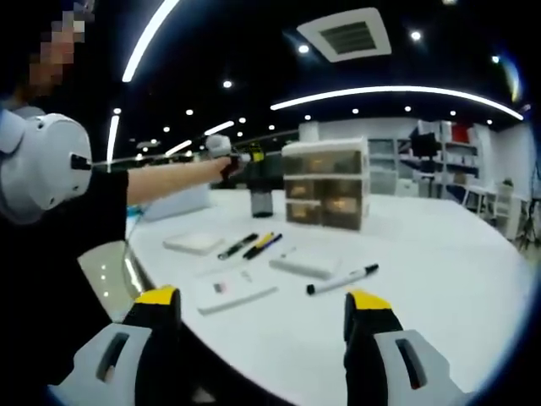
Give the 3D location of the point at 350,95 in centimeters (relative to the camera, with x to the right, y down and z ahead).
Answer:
(230.9, -310.4, 377.2)

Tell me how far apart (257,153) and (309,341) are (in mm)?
519

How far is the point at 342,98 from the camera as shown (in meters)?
3.992

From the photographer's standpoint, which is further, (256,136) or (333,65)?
(256,136)

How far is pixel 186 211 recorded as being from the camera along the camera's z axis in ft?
2.754

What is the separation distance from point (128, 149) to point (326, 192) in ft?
22.794

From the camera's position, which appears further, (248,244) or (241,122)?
(241,122)

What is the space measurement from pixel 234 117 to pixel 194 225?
16.526 ft

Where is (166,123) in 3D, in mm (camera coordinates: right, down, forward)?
(-2848, -2474, 4175)

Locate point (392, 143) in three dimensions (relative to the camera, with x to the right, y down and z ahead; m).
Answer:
(3.490, -1.802, 3.784)

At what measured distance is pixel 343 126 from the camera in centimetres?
473.6

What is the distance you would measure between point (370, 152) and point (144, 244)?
5.354m

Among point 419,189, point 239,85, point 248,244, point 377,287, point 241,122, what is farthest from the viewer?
point 241,122

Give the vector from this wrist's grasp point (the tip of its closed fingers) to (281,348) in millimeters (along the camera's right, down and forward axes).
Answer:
(4, 80, 7)

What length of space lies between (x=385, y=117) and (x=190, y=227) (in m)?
5.681

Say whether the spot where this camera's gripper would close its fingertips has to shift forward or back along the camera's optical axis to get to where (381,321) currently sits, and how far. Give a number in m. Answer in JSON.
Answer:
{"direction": "back", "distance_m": 0.065}

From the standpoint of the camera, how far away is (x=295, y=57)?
2.201 metres

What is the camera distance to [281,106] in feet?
12.251

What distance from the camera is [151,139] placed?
5.028m

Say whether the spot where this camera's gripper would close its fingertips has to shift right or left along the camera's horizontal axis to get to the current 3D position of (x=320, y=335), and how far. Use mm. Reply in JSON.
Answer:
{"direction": "right", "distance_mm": 45}

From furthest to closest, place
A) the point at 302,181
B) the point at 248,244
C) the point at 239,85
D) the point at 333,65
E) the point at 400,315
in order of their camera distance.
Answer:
the point at 239,85 > the point at 333,65 > the point at 302,181 > the point at 248,244 > the point at 400,315

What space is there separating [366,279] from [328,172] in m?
0.282

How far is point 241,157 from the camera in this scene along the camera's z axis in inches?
21.16

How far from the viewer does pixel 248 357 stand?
0.125m

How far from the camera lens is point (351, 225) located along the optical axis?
414mm

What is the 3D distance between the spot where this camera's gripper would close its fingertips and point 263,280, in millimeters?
131
